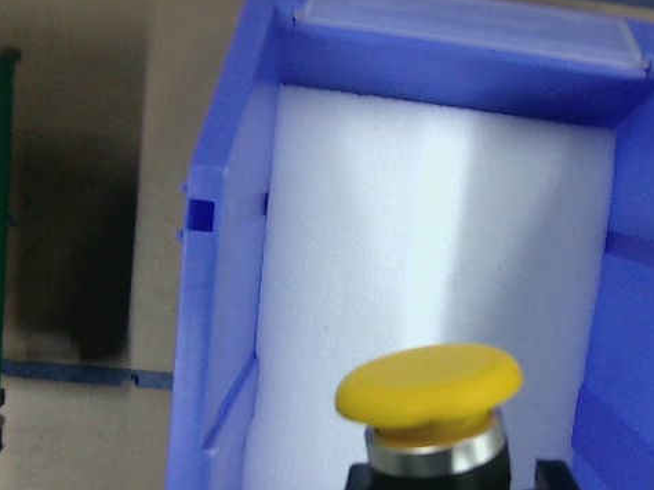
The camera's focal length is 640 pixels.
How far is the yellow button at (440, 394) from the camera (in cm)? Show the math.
Physical size ≈ 4.2 cm
Edges: (335, 404), (520, 387)
Size in the image = √((520 − 335)² + (404 − 387)²) = 186 px
Depth = focal length × physical size / size in the image = 640 × 4.2 / 186 = 14.5 cm
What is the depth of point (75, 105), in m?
0.334
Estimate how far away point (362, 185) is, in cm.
32.1
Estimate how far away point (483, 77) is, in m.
0.298
